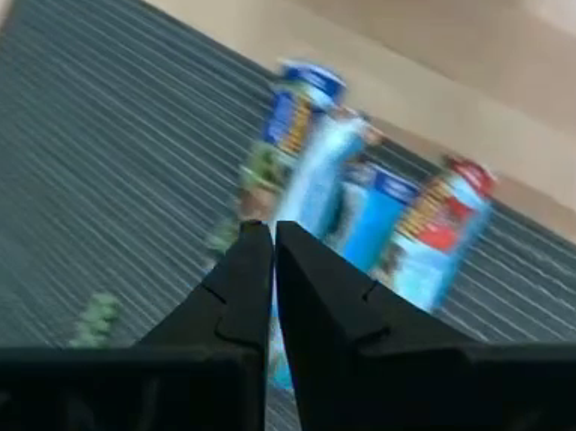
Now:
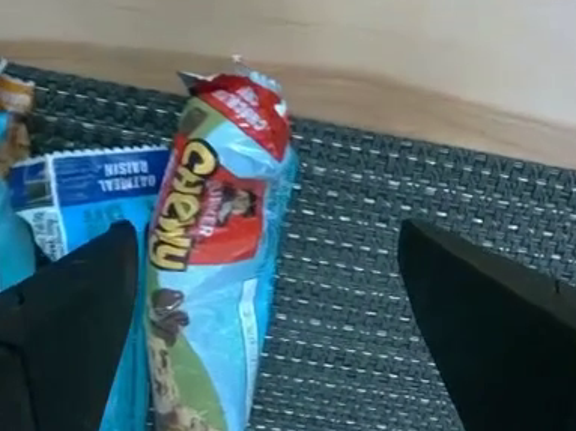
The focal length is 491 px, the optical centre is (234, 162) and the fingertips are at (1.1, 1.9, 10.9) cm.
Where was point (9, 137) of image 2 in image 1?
[357, 152]
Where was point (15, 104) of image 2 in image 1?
[369, 139]
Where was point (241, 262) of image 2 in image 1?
[442, 252]
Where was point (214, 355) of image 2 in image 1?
[412, 291]
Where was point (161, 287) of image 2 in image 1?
[397, 243]
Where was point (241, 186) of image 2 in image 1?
[457, 212]
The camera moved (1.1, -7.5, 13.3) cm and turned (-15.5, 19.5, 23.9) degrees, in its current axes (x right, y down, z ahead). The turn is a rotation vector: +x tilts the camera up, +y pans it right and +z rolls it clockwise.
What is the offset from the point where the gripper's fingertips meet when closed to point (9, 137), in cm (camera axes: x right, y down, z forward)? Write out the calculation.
Match in image 1: (357, 152)
Lens distortion: small
Without the rotation = (357, 152) rotated by (15.5, -19.5, -23.9) degrees = (149, 3)
Parallax in x = 149 − 9 = 140 px
Pixels from centre = 149 − 234 = -85 px
Depth = (focal length × move right − pixels from centre × move ahead) / parallax = (491 × 1.1 − (-85) × 13.3) / 140 = (540.1 − (-1130.5)) / 140 = 1670.6 / 140 = 11.9 cm
Right of the camera = (x − centre x) × depth / focal length = (9 − 234) × 11.9 / 491 = -5.5 cm
Down from the camera = (y − centre y) × depth / focal length = (137 − 162) × 11.9 / 491 = -0.6 cm
From the fingertips = (right, down, depth) − fingertips = (-5.5, -0.6, 11.9) − (1.1, 1.9, 10.9) = (-6.6, -2.5, 1.0) cm
Is that point where the fingertips would close? no
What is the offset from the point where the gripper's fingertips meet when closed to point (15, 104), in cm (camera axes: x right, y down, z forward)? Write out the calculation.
Match in image 1: (369, 139)
Lens distortion: small
Without the rotation = (369, 139) rotated by (15.5, -19.5, -23.9) degrees = (155, -14)
Parallax in x = 155 − 15 = 140 px
Pixels from centre = 155 − 234 = -79 px
Depth = (focal length × move right − pixels from centre × move ahead) / parallax = (491 × 1.1 − (-79) × 13.3) / 140 = (540.1 − (-1050.7)) / 140 = 1590.8 / 140 = 11.4 cm
Right of the camera = (x − centre x) × depth / focal length = (15 − 234) × 11.4 / 491 = -5.1 cm
Down from the camera = (y − centre y) × depth / focal length = (104 − 162) × 11.4 / 491 = -1.3 cm
From the fingertips = (right, down, depth) − fingertips = (-5.1, -1.3, 11.4) − (1.1, 1.9, 10.9) = (-6.2, -3.2, 0.5) cm
Is that point where the fingertips would close? no
